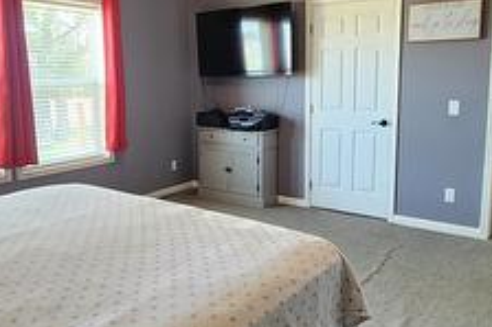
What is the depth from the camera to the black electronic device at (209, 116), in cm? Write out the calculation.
Edges: (195, 116), (228, 117)
Real size across the line of sight: about 34.4 cm
Size in pixels = sqrt((228 - 195)^2 + (117 - 116)^2) = 33 px
Focal length: about 460 px
Distance from the camera = focal length * real size / size in pixels = 460 * 34.4 / 33 = 479.5 cm
